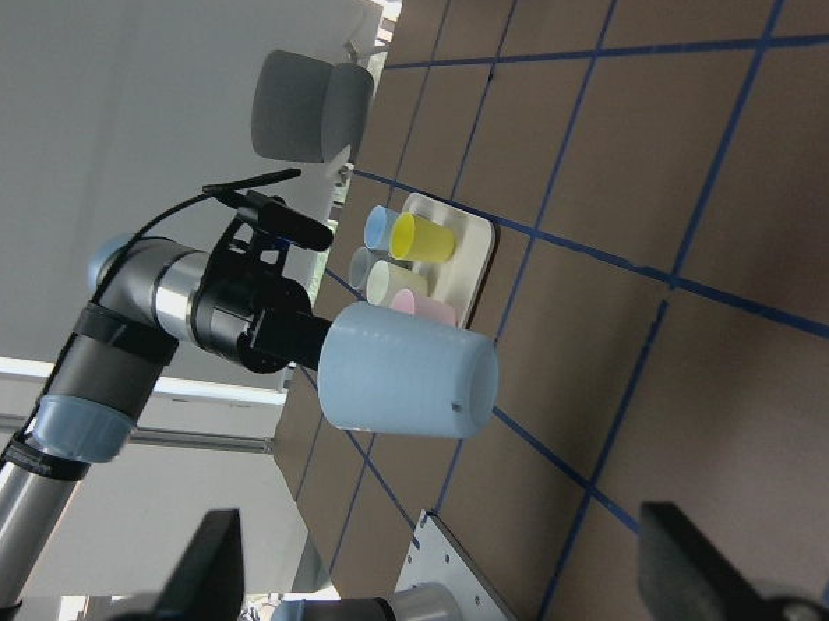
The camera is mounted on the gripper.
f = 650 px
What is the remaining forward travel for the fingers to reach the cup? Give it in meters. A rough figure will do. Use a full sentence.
In the pointing direction, the distance still to close between the jaws and the cup is 0.20 m.

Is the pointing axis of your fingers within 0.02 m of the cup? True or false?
true

